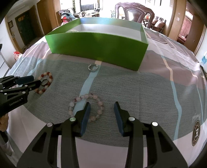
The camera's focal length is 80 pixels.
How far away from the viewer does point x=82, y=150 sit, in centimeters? About 8.7 cm.
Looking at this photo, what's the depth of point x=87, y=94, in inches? About 5.5 in.
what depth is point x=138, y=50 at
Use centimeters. About 12.6 cm.
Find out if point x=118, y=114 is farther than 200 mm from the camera No.
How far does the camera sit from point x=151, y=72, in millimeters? About 170 mm.
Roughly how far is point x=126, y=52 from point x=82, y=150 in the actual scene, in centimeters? About 18.7 cm.
